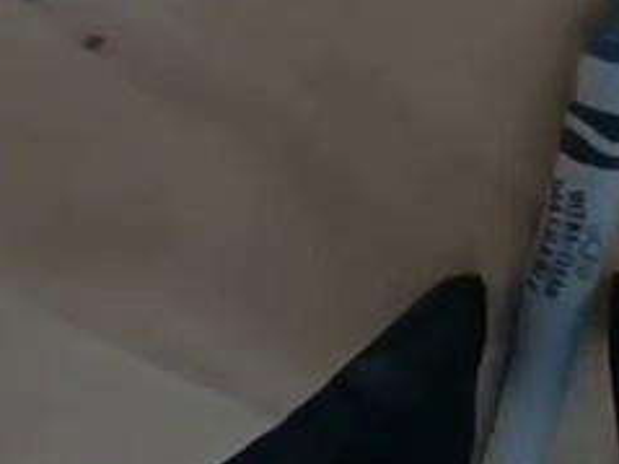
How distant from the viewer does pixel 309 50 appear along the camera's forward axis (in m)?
0.090

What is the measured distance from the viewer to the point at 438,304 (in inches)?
3.60

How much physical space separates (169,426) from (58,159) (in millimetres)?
36

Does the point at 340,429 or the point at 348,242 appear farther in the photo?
the point at 348,242

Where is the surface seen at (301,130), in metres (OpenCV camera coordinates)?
(-0.001, -0.011, 0.093)

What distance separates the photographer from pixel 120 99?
9.4cm

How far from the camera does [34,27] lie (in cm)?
9.2

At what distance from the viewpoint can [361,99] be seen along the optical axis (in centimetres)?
9.1

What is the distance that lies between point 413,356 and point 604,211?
0.028 metres

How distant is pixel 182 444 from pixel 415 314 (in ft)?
0.126

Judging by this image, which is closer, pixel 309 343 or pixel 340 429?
pixel 340 429

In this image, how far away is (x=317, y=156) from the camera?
0.310 ft

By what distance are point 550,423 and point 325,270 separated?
0.033 metres

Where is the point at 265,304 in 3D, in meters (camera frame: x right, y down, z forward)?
(-0.005, 0.008, 0.102)

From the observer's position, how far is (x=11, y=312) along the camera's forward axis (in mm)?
106

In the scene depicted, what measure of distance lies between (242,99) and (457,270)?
3.1cm

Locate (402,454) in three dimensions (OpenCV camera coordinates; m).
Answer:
(0.007, 0.016, 0.062)

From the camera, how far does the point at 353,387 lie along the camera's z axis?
0.240ft

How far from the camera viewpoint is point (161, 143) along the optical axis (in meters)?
0.095
